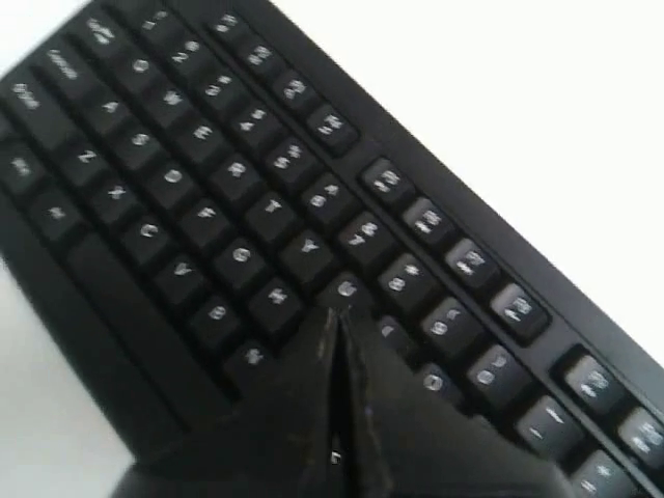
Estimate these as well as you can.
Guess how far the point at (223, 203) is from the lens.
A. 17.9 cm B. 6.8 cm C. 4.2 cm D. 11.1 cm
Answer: A. 17.9 cm
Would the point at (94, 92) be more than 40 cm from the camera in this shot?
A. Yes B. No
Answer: B. No
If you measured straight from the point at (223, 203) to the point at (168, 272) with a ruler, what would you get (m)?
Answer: 0.030 m
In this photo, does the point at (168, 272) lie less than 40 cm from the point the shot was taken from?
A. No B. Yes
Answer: B. Yes
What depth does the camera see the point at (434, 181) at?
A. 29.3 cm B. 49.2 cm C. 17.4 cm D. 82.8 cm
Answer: C. 17.4 cm
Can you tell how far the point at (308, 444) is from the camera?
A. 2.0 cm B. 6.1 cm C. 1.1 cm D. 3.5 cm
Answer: B. 6.1 cm
